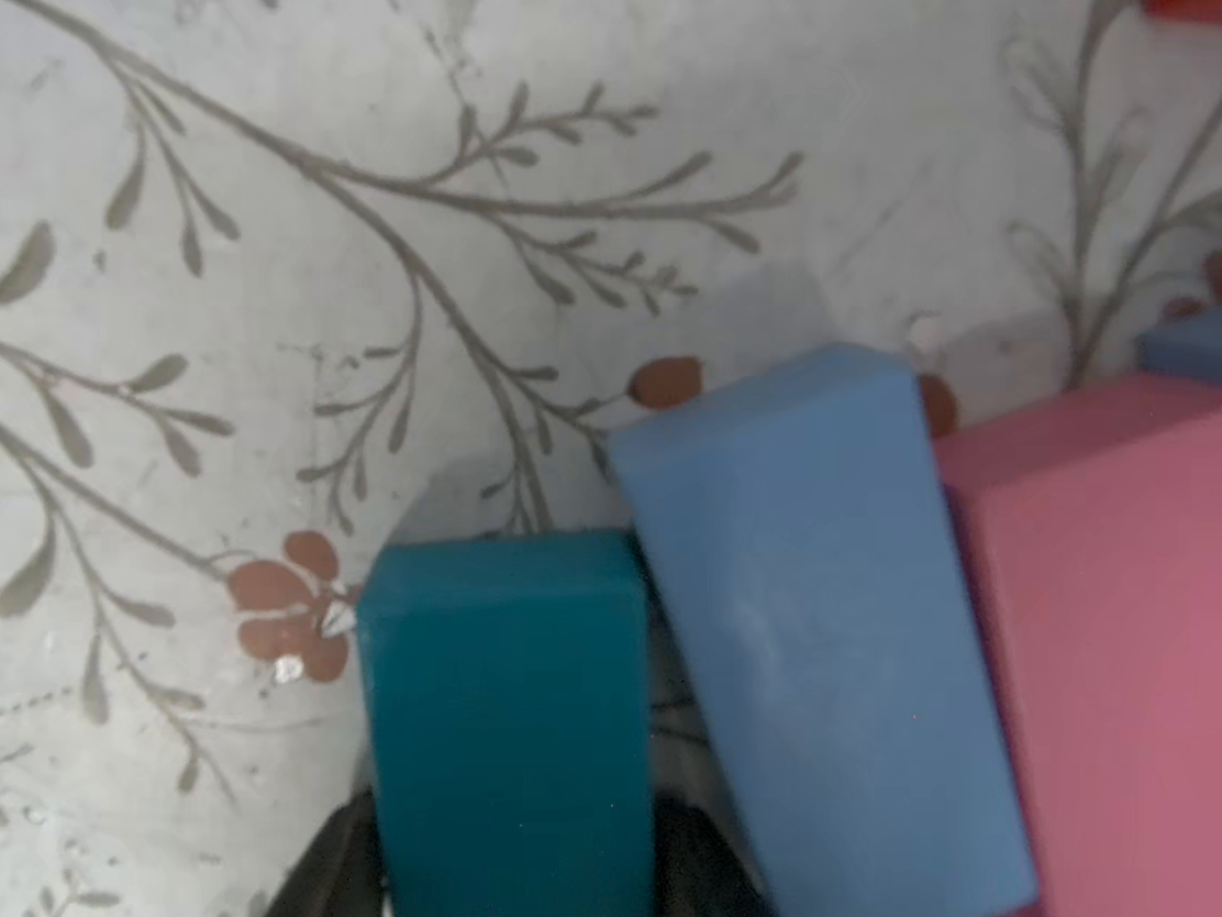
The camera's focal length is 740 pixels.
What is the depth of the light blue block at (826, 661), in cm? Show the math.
Actual size ≈ 2.9 cm
Opposite edges: (700, 707), (971, 609)
Size in the image = sqrt((971 - 700)^2 + (707 - 609)^2) = 288 px
Depth = focal length * actual size / size in the image = 740 * 2.9 / 288 = 7.5 cm
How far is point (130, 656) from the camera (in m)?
0.091
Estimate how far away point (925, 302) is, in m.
0.083
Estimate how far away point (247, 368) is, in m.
0.084
